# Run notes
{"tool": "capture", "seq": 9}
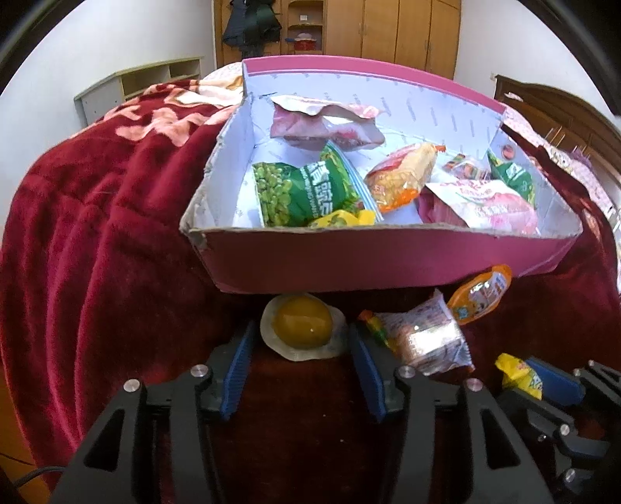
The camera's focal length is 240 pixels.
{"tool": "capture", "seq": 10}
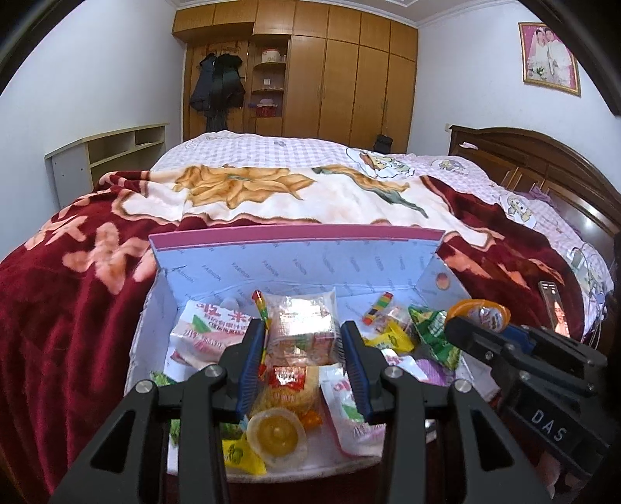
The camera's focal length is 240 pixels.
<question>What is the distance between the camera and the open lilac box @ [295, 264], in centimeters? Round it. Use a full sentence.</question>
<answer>As far as I can tell, the open lilac box @ [295, 264] is 21 centimetres from the camera.</answer>
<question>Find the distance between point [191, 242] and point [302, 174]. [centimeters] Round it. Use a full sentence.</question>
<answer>A string stretched from point [191, 242] to point [302, 174] would measure 54 centimetres.</answer>
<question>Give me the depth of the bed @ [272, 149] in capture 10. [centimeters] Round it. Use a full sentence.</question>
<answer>From where the picture was taken, the bed @ [272, 149] in capture 10 is about 85 centimetres away.</answer>
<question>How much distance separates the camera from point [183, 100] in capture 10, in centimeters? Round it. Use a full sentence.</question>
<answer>The photo places point [183, 100] in capture 10 at a depth of 245 centimetres.</answer>
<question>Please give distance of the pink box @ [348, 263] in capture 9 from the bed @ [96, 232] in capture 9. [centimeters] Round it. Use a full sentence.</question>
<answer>The real-world distance between the pink box @ [348, 263] in capture 9 and the bed @ [96, 232] in capture 9 is approximately 18 centimetres.</answer>
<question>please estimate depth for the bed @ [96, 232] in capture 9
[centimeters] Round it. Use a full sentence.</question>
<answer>The bed @ [96, 232] in capture 9 is at a depth of 13 centimetres.</answer>
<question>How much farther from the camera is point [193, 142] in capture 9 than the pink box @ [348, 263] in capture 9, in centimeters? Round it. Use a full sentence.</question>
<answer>Taking the pink box @ [348, 263] in capture 9 as the reference, point [193, 142] in capture 9 is farther away by 9 centimetres.</answer>
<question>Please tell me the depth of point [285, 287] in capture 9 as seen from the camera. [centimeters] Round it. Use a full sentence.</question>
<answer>The distance between the camera and point [285, 287] in capture 9 comes out to 11 centimetres.</answer>
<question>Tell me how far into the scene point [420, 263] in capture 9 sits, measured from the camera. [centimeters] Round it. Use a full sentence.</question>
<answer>In camera coordinates, point [420, 263] in capture 9 has a depth of 10 centimetres.</answer>
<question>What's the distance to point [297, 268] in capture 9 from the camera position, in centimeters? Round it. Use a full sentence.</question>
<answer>The distance between the camera and point [297, 268] in capture 9 comes out to 10 centimetres.</answer>
